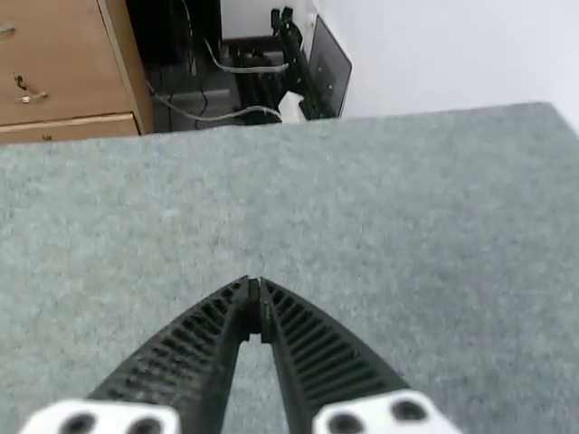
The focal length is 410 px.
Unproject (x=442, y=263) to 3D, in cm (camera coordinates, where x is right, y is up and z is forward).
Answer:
(13.1, -4.4, 34.1)

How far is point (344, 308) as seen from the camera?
0.326 metres

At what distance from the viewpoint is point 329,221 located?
36.8cm

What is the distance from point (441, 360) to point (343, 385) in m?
0.252

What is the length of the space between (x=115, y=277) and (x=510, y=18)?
50.7cm

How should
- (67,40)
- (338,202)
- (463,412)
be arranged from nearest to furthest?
(463,412), (338,202), (67,40)

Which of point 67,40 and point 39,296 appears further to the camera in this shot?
point 67,40

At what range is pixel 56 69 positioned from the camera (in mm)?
919

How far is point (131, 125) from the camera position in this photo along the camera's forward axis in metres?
1.071

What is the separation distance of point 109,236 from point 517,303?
0.347m

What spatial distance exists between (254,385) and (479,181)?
26.8cm

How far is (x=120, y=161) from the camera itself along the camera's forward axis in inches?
16.43

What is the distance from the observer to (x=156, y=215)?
0.381 m

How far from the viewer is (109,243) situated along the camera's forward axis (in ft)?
1.209

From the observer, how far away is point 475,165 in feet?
1.287

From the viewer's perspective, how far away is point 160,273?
34.9 cm

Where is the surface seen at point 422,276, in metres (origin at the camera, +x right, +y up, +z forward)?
(0.113, -0.053, 0.336)

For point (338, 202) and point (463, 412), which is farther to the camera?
point (338, 202)

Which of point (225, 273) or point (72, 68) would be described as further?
point (72, 68)

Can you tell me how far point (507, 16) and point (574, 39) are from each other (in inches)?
3.90

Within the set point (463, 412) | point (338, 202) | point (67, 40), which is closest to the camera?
point (463, 412)

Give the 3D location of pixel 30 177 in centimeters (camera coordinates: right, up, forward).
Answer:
(-25.4, 3.3, 41.4)

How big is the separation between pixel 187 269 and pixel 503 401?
0.843 ft
